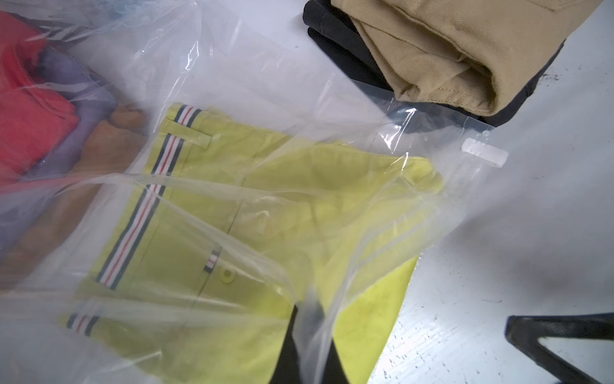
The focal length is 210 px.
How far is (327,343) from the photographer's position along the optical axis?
6.9 cm

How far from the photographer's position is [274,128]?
0.879ft

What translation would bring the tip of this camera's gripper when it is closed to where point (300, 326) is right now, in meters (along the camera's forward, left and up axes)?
(-0.019, 0.002, 0.004)

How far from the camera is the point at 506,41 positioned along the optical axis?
0.172 meters

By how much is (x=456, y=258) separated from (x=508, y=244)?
0.051 metres

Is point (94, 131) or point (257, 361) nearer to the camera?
point (257, 361)

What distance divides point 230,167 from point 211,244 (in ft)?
0.230

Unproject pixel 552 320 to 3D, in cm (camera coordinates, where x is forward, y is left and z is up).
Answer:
(12.9, -14.8, -7.5)

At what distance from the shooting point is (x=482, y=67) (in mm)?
191

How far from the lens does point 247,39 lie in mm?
302

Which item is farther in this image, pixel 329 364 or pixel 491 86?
pixel 491 86

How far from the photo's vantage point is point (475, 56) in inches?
6.93

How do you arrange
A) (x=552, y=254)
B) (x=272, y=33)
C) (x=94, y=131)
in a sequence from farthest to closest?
(x=272, y=33) > (x=94, y=131) > (x=552, y=254)

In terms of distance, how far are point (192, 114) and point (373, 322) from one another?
0.812ft

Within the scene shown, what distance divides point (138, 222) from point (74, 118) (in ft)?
0.424

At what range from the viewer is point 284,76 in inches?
11.13

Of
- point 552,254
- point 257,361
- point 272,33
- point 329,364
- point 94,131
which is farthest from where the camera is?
point 272,33

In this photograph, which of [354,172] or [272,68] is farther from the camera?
[272,68]

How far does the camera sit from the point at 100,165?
0.247m

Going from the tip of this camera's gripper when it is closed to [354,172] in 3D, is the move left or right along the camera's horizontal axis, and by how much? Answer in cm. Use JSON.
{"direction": "right", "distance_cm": 4.6}

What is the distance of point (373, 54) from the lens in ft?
0.751

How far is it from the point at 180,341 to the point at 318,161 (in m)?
0.193

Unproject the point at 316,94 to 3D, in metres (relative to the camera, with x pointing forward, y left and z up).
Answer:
(0.272, -0.014, 0.110)

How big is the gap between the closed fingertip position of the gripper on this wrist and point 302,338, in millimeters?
24

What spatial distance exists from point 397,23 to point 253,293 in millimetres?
276

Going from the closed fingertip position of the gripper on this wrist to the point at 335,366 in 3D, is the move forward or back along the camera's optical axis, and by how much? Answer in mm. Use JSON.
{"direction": "back", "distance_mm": 34}

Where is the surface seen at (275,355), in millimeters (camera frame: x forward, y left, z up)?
(178, 25, -129)
